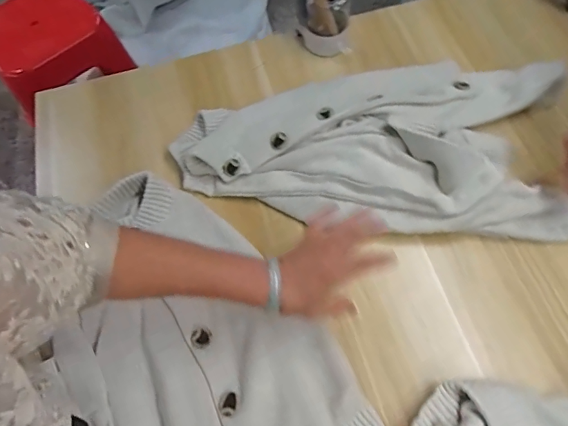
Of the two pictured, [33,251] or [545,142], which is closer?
[33,251]

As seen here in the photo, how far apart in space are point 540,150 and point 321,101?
347 mm

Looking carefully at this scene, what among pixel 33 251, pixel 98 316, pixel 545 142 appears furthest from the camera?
pixel 545 142

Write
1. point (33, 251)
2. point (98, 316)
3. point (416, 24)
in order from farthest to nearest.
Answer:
1. point (416, 24)
2. point (98, 316)
3. point (33, 251)

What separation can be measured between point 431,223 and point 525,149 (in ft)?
0.705

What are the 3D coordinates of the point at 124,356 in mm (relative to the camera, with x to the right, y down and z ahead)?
(-194, 174, 545)

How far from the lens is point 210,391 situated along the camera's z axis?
53.3 cm

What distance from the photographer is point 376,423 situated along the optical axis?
1.695ft

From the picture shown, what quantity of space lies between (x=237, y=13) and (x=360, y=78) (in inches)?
52.85

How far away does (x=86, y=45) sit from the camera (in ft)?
3.775

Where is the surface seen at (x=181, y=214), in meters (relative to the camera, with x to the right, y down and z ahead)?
(-0.153, 0.001, 0.653)

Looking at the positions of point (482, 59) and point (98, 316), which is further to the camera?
point (482, 59)

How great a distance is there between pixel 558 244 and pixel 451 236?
0.152 metres

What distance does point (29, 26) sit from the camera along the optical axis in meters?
1.137

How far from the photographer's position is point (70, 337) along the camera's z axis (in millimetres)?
568

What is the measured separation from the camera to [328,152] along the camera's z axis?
0.633m

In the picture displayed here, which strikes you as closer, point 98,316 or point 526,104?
point 98,316

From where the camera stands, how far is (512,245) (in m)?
0.623

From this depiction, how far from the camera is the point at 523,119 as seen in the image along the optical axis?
0.672 meters

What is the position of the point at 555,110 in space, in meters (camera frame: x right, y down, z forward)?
(0.430, -0.163, 0.666)

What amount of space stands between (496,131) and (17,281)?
667mm

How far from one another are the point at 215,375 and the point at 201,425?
0.178 ft

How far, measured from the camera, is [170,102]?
78.1 centimetres
